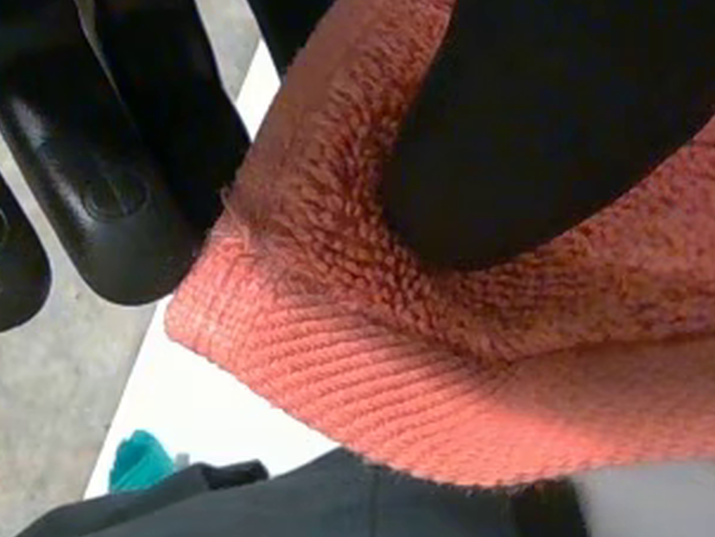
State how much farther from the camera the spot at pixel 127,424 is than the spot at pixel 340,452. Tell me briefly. Roughly 11.8in.
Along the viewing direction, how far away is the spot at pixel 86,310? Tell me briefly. Roughly 22.7in from the viewpoint.
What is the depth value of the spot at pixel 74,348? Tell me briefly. 22.6in.
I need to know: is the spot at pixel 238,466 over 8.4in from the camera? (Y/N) Y
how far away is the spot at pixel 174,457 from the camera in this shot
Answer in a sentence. That's 17.6in.
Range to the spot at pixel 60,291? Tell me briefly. Around 22.4in.
